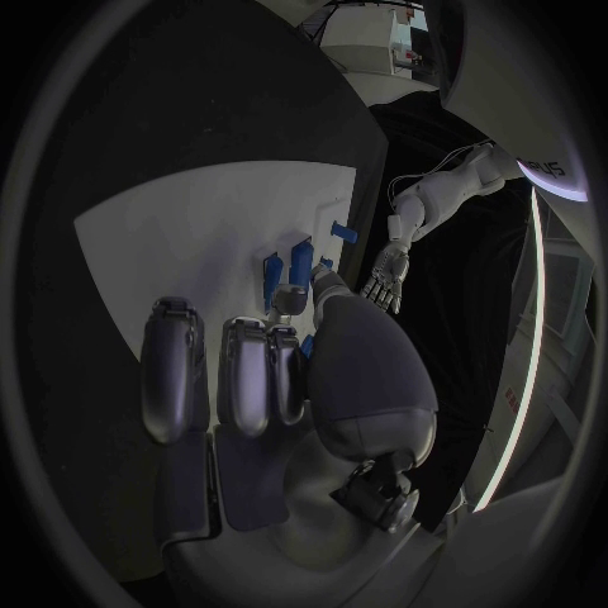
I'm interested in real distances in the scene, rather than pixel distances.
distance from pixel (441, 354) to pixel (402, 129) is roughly 1.21m
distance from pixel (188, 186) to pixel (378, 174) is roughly 0.66m
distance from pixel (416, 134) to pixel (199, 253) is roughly 1.45m
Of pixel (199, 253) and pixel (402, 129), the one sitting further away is pixel (402, 129).
